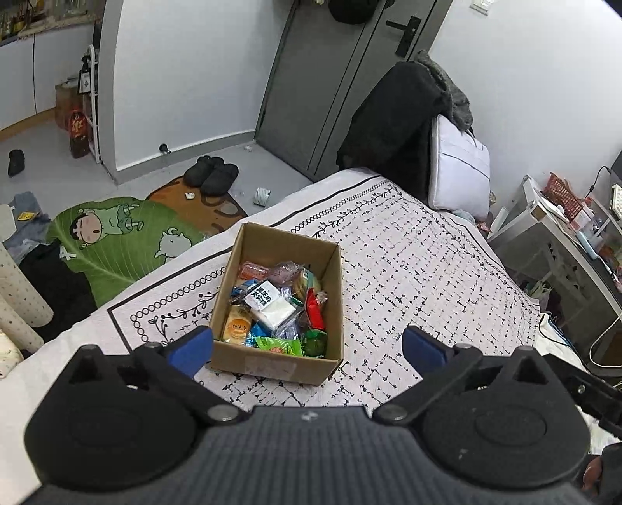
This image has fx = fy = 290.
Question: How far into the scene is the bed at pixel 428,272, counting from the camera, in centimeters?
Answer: In this image, the depth of the bed at pixel 428,272 is roughly 60.2 cm.

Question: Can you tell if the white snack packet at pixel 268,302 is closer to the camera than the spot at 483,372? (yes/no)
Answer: no

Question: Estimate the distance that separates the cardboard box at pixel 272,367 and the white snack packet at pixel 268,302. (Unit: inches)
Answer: The direct distance between the cardboard box at pixel 272,367 and the white snack packet at pixel 268,302 works out to 3.6 in.

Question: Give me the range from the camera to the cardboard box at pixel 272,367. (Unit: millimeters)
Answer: In camera coordinates, the cardboard box at pixel 272,367 has a depth of 323 mm.

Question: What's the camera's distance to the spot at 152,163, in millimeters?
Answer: The spot at 152,163 is at a depth of 1199 mm.

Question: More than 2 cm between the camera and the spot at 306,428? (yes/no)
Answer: yes

